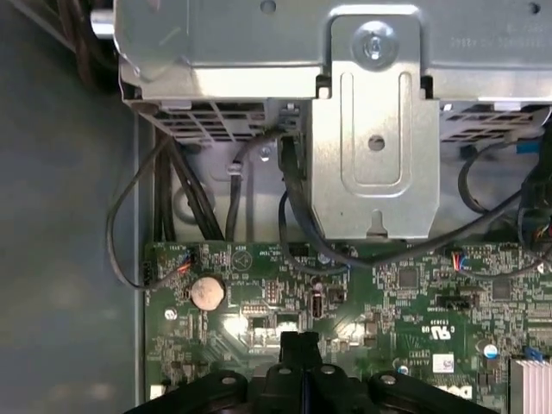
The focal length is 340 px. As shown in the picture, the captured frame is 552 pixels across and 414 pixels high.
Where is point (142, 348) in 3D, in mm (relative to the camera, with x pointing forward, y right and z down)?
(209, -81, 85)

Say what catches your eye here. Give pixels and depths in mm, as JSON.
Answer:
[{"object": "round battery", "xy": [208, 294], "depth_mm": 204}, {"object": "green board", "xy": [405, 294], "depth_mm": 210}]

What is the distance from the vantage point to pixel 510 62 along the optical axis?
0.129 meters

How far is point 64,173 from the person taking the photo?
0.433 ft

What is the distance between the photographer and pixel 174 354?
21.0 cm

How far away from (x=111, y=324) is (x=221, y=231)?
8.3cm

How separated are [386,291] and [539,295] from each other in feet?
0.312

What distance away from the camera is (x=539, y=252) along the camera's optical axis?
0.206m

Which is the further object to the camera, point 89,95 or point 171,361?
point 171,361

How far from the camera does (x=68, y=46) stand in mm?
133

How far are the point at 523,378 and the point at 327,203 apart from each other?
17.9 cm

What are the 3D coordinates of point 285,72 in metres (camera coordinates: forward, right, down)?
(0.130, 0.005, -0.052)

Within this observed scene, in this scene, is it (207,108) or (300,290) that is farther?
(300,290)

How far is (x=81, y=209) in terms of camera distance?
144mm

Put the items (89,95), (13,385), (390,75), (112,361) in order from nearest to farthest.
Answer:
(13,385)
(390,75)
(89,95)
(112,361)

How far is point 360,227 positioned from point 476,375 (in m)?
0.157

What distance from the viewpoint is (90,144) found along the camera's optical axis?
0.153 metres

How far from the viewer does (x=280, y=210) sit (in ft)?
0.717
